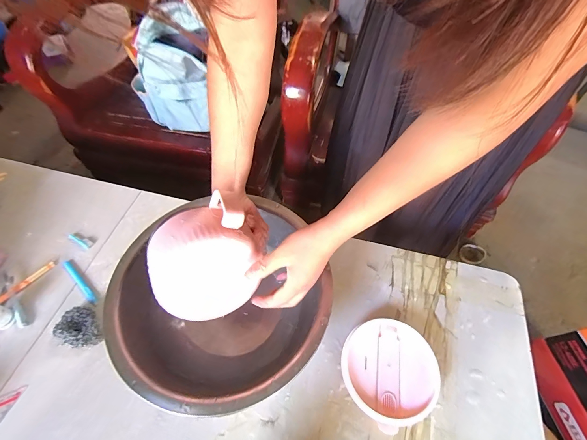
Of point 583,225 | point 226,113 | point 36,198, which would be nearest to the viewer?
point 226,113

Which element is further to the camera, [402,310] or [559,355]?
[559,355]

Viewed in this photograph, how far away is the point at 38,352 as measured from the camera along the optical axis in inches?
18.88

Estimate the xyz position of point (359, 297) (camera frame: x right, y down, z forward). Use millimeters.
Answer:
(120, 140, 528)

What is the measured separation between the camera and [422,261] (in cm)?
56.7

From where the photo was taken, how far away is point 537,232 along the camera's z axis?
1.169 meters

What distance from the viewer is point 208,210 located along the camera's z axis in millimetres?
388

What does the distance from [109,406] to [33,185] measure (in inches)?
21.95

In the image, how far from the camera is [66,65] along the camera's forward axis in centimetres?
165.1

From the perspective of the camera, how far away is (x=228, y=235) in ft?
1.184

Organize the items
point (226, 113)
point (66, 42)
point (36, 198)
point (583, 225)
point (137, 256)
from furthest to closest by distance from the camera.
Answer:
point (66, 42) > point (583, 225) > point (36, 198) > point (137, 256) > point (226, 113)

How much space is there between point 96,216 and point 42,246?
0.109 m

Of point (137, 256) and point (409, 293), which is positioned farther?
point (409, 293)

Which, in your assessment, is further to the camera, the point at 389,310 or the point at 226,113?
the point at 389,310

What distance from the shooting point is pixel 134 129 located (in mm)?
999

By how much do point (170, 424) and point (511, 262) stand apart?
1.193m

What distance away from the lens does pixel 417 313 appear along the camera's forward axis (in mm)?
514

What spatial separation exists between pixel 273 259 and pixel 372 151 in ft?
1.228

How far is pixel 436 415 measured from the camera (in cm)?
43.2

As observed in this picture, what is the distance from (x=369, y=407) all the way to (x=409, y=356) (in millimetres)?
102

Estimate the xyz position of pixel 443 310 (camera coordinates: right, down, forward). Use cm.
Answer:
(26.5, 16.0, 51.5)

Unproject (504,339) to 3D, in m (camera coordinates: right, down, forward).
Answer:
(0.355, 0.201, 0.491)

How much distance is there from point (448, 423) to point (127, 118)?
3.923ft
